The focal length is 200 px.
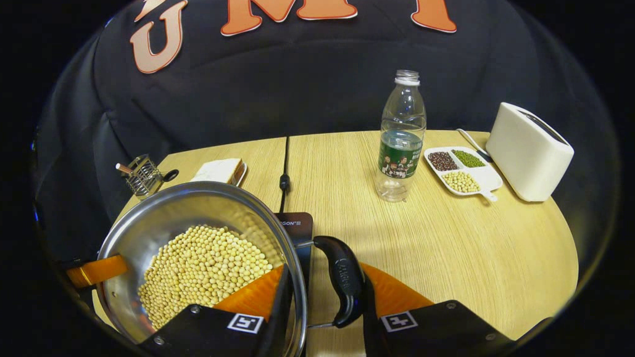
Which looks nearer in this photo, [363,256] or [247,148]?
[363,256]

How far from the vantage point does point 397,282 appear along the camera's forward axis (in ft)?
0.32

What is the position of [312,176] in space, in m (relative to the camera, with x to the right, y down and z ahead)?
(-0.009, -0.004, 0.383)

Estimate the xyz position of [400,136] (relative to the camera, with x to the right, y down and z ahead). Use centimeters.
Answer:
(10.3, -6.0, 22.7)

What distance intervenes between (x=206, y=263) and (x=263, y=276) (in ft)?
0.35

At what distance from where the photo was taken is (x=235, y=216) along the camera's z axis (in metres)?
0.19

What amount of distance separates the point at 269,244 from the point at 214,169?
0.26m

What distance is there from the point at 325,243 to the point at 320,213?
0.543 feet

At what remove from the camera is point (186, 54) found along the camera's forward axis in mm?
339

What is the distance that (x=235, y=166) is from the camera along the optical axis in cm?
36.4

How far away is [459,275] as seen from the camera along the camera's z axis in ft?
0.59

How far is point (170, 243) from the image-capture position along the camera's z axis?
193 millimetres

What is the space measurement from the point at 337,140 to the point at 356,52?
28.6 centimetres

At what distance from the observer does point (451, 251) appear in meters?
0.21

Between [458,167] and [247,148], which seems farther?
[247,148]

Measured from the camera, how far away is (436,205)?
11.14 inches

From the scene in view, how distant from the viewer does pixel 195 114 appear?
1.634ft

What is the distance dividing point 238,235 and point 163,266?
122 mm

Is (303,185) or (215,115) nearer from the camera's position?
(303,185)

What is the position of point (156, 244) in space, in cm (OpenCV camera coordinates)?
(-21.7, 10.0, 18.5)

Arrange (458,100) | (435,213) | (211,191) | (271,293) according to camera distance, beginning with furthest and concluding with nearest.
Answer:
(458,100)
(435,213)
(211,191)
(271,293)

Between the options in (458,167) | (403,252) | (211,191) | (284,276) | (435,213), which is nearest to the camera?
(284,276)

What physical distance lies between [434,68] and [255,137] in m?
0.60
